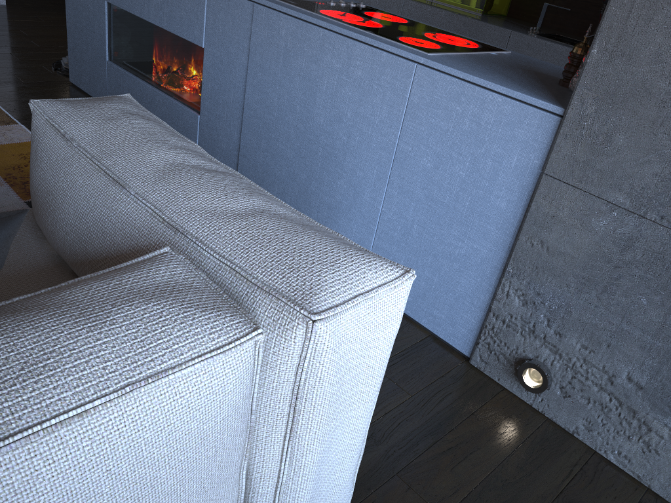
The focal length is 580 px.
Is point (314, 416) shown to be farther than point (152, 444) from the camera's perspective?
Yes

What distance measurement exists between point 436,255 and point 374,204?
0.29m

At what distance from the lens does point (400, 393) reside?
1.70m

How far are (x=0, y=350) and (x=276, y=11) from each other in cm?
175

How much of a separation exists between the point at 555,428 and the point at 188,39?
2105 mm

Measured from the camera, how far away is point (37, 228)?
56.3 inches

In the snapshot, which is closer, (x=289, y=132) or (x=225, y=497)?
(x=225, y=497)

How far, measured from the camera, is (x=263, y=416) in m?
0.97

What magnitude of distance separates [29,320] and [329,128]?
148 cm

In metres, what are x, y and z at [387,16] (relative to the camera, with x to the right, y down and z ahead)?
(0.21, -0.95, 2.31)

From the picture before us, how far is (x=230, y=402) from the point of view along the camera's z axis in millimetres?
817

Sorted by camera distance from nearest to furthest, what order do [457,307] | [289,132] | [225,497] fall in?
[225,497] → [457,307] → [289,132]

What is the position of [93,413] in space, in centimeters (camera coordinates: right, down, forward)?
(-28, 18, 67)

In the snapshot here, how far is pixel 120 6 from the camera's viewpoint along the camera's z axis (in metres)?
2.87

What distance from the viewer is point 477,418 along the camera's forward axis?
5.47 feet

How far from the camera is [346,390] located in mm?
1009

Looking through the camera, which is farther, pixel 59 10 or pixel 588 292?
pixel 59 10

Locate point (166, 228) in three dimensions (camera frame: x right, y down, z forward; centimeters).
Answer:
(-31, -5, 106)

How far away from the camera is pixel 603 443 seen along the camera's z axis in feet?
5.28

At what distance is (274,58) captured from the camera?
85.5 inches

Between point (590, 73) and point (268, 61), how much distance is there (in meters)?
1.22

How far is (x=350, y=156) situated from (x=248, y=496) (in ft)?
4.13

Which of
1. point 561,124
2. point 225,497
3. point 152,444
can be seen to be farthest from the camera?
point 561,124
